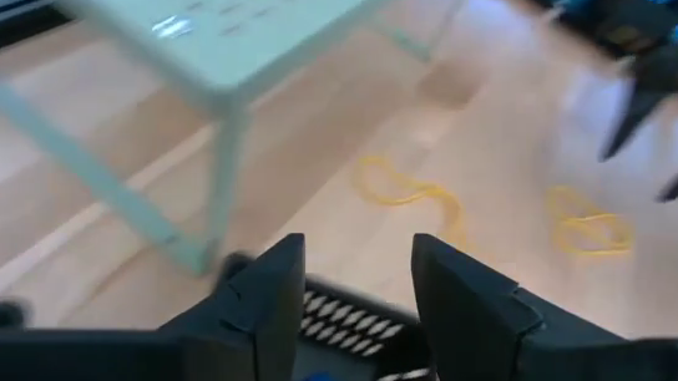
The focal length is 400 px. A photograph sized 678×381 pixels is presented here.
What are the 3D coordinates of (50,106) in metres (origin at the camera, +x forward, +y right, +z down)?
(0.261, -0.196, -0.057)

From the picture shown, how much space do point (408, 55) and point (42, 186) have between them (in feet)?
1.090

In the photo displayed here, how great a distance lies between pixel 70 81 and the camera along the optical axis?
0.277 metres

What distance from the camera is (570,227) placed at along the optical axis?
0.342 metres

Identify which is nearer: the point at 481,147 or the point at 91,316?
the point at 91,316

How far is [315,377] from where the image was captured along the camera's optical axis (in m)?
0.203

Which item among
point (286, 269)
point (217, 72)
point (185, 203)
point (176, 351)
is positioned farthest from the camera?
point (185, 203)

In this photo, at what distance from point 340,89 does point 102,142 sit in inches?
7.61

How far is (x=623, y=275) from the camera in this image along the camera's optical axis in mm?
330

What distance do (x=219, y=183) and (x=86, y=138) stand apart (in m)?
0.161

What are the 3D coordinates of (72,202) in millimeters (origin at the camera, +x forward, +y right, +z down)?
(233, -159, 7)

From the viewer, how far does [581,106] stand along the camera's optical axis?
449 mm

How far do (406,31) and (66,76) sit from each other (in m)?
0.322

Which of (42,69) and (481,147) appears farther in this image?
(481,147)

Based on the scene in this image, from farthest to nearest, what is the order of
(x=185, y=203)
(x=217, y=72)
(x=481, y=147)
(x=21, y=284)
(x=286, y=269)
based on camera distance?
(x=481, y=147) > (x=185, y=203) > (x=21, y=284) > (x=217, y=72) > (x=286, y=269)

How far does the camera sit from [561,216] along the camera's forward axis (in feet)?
1.138

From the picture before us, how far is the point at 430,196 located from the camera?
1.041ft

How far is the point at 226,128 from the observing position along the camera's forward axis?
0.129 m

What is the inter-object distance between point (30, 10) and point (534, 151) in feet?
1.417

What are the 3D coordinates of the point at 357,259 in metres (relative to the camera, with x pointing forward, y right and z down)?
(0.269, 0.012, 0.046)

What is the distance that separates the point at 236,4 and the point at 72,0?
0.051m

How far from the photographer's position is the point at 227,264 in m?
0.186

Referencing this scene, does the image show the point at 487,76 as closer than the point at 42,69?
No
